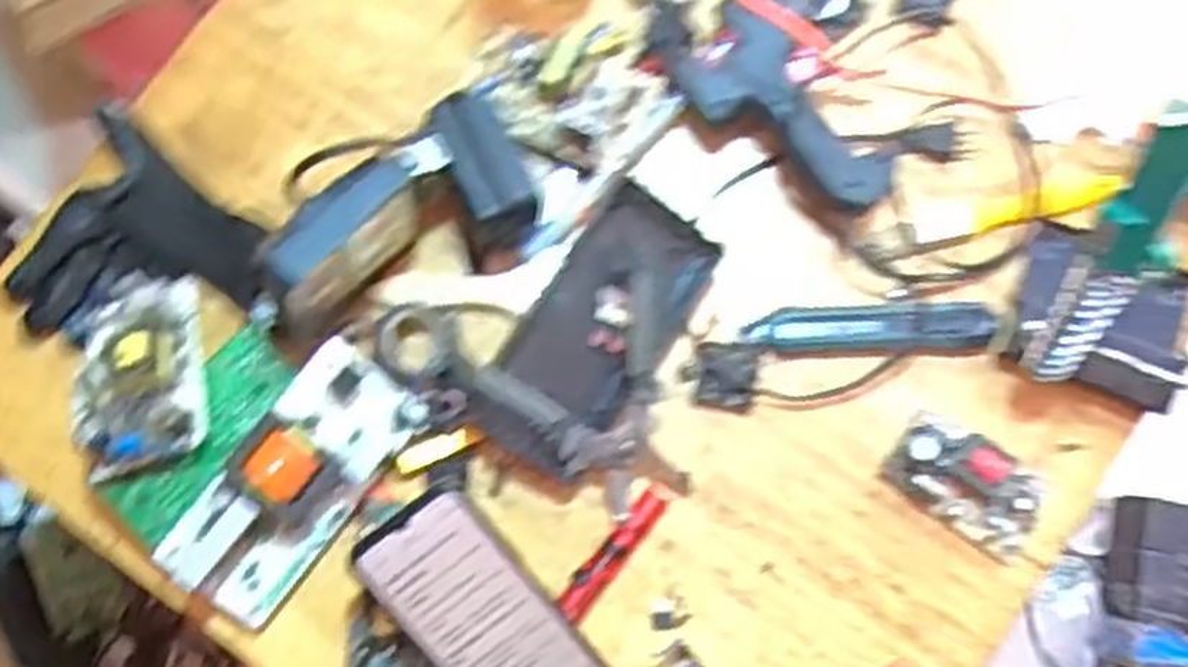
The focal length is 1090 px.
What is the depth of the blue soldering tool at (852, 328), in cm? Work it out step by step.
Edge pixels: (739, 331), (999, 323)
Actual span across the view ≈ 16.6 cm
Span in the image = √((999 - 739)² + (331 - 323)²) = 260 px
Distance from the camera = focal length · actual span / span in the image = 1090 · 16.6 / 260 = 69.6 cm
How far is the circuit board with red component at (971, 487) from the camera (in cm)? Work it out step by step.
Edge pixels: (900, 436), (1033, 528)
Actual span across the view ≈ 10.1 cm
Span in the image = √((1033 - 900)² + (528 - 436)²) = 162 px
Distance from the camera = focal length · actual span / span in the image = 1090 · 10.1 / 162 = 68.0 cm
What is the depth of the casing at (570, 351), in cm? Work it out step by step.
Edge pixels: (683, 219), (517, 456)
Actual span across the view ≈ 18.1 cm
Span in the image = √((683 - 517)² + (456 - 219)²) = 289 px
Distance from the camera = focal length · actual span / span in the image = 1090 · 18.1 / 289 = 68.3 cm
